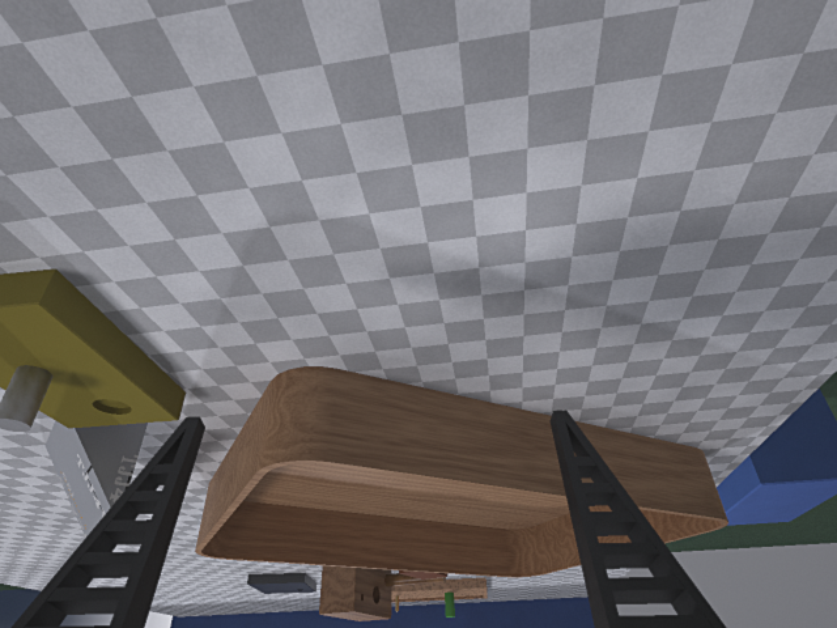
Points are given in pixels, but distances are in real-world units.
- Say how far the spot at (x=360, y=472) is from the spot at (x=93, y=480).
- 14.2 cm
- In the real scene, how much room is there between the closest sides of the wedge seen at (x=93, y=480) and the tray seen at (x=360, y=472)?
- 4.4 cm
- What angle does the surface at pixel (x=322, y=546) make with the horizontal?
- 90°
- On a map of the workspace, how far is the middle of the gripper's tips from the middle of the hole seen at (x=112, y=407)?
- 14.1 cm
